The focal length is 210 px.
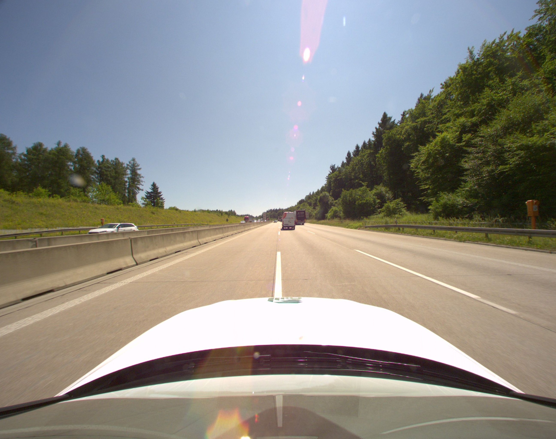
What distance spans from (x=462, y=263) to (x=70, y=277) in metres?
11.2

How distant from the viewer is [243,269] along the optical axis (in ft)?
21.3

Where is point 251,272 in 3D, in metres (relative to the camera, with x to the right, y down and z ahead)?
(-0.88, 1.55, 6.01)

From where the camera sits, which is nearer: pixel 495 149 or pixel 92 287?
pixel 92 287

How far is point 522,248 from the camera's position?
929 cm

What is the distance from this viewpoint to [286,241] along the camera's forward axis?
571 inches

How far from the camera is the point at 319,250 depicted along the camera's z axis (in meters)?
10.0

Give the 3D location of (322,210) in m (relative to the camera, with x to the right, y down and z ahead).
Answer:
(13.71, -2.65, 70.95)

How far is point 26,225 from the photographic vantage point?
2432 centimetres

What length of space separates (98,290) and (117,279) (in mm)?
1012

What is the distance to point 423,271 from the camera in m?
5.73

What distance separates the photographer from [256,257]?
28.0ft

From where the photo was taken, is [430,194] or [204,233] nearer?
[204,233]

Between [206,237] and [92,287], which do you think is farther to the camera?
[206,237]

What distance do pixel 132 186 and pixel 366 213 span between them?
7994cm

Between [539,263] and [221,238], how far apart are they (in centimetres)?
1799

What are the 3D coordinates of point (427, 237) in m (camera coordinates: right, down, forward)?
(10.67, 1.38, 15.28)

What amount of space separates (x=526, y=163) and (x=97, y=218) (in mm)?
51615

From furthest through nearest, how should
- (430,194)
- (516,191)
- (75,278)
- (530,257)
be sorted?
(430,194)
(516,191)
(530,257)
(75,278)

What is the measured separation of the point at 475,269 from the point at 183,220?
2730 inches

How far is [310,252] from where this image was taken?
31.0 feet

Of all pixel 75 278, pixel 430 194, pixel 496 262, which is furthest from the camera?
pixel 430 194

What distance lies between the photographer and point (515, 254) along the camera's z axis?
310 inches
